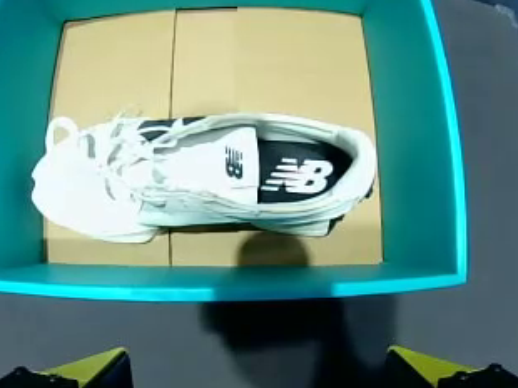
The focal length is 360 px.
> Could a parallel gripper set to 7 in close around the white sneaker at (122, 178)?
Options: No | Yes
Yes
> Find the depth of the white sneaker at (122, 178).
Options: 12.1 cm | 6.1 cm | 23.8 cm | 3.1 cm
23.8 cm
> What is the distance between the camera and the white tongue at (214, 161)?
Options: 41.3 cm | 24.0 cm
24.0 cm
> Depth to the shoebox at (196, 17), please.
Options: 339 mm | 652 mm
339 mm
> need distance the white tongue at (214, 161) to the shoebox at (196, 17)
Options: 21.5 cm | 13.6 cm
21.5 cm
